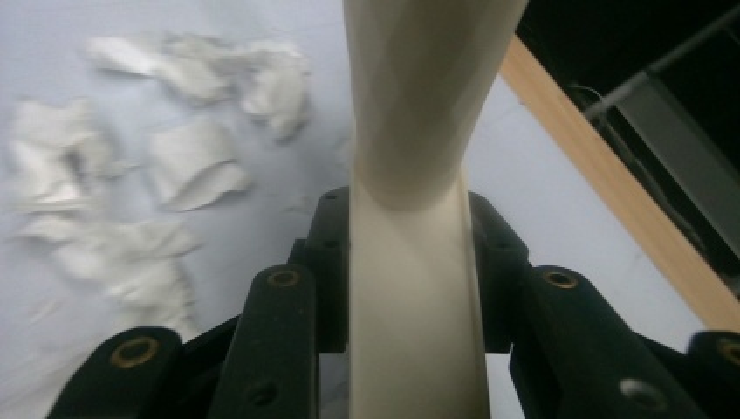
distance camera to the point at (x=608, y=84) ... 1305 mm
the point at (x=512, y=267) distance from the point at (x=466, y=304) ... 12 mm
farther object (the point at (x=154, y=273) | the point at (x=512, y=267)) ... The point at (x=154, y=273)
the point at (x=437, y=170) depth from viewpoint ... 84 mm
